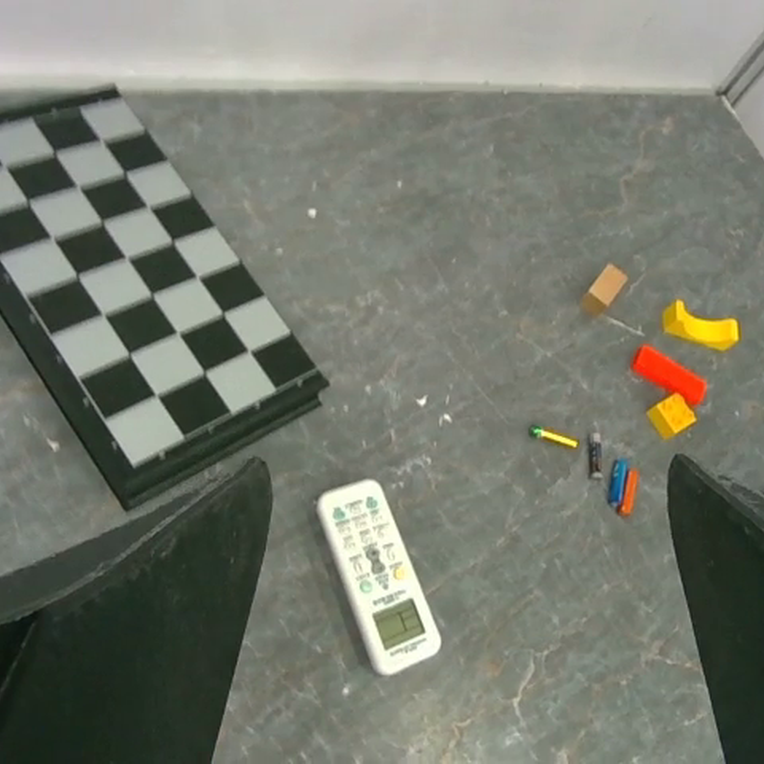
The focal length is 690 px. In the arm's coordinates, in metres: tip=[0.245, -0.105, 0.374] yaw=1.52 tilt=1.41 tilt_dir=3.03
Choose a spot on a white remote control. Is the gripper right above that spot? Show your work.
White remote control: pixel (397, 624)
Spot straight below the gripper: (285, 672)
Offset right in the image: about 0.070 m
Offset up in the image: about 0.031 m
Image right, in the arm's axes = (cos(yaw), sin(yaw)) = (cos(1.52), sin(1.52)) = (0.051, 0.999)
Image up, in the arm's axes = (-sin(yaw), cos(yaw)) = (-0.999, 0.051)
Move = offset right * image right + offset up * image up = 0.070 * (0.051, 0.999) + 0.031 * (-0.999, 0.051) = (-0.027, 0.072) m
Target = tip + move = (0.245, -0.105) + (-0.027, 0.072) = (0.218, -0.033) m
Distance to move = sqrt((-0.027)^2 + 0.072^2) = 0.077 m
Lined up (within 0.02 m)? 0.077 >= 0.02, so no
